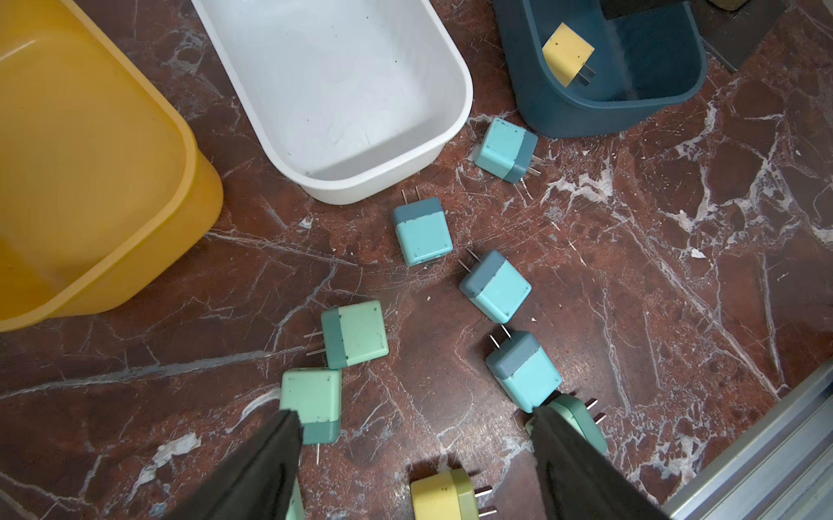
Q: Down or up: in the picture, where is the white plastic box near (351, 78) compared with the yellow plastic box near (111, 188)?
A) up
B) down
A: A
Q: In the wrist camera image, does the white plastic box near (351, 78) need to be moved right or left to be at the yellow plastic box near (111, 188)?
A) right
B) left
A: B
